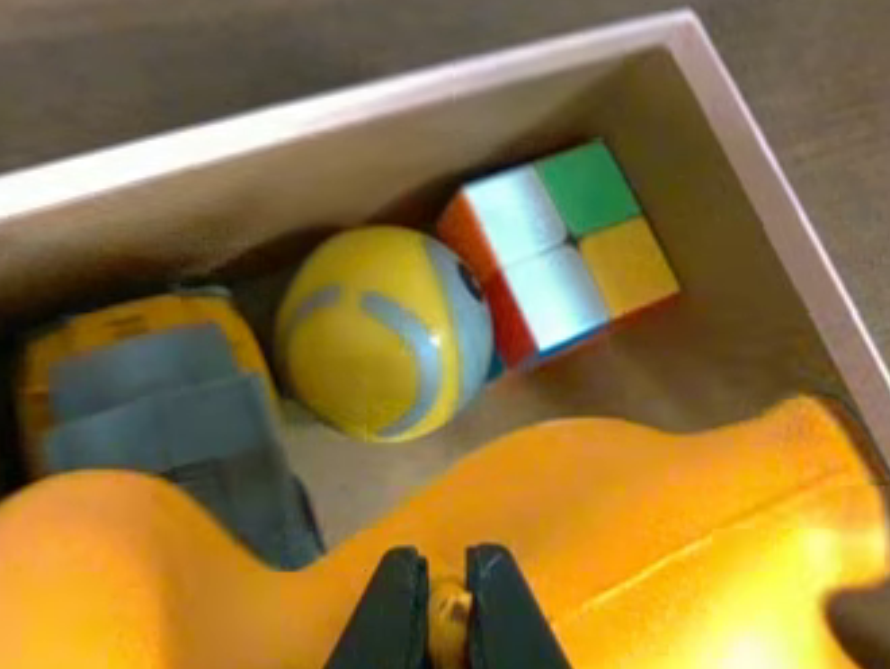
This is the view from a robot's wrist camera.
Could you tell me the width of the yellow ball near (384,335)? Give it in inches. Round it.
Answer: That'd be about 2 in.
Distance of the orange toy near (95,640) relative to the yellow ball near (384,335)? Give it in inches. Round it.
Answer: The distance is about 5 in.
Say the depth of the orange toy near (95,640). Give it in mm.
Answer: It's roughly 105 mm from the lens.
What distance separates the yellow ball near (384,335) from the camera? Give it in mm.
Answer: The camera is 215 mm from the yellow ball near (384,335).
